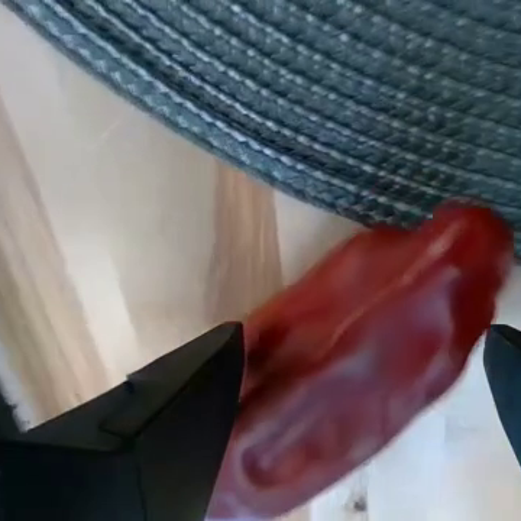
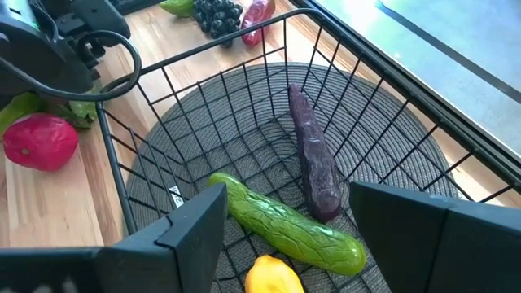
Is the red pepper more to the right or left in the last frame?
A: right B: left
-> B
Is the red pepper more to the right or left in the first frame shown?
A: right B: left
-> A
